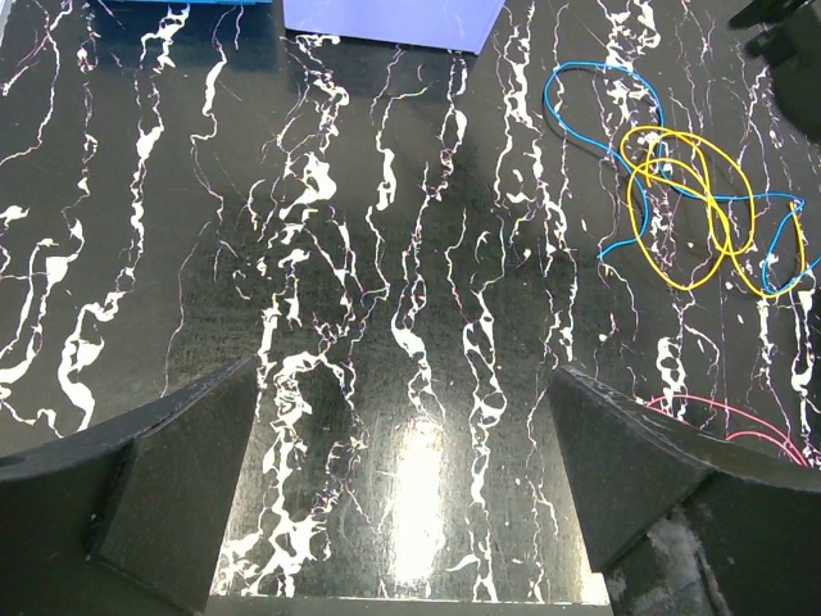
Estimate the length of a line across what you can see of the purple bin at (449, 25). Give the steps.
Physical span ≈ 16.5 cm
Edges: (286, 26), (491, 26)
Span in the image = 491 - 286 = 205 px
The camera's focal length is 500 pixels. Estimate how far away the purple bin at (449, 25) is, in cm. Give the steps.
Depth = focal length * physical span / span in the image = 500 * 16.5 / 205 = 40.2 cm
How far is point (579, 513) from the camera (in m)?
0.110
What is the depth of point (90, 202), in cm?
34.6
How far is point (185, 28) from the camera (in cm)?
38.6
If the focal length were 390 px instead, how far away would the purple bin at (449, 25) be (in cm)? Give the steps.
Depth = focal length * physical span / span in the image = 390 * 16.5 / 205 = 31.4 cm
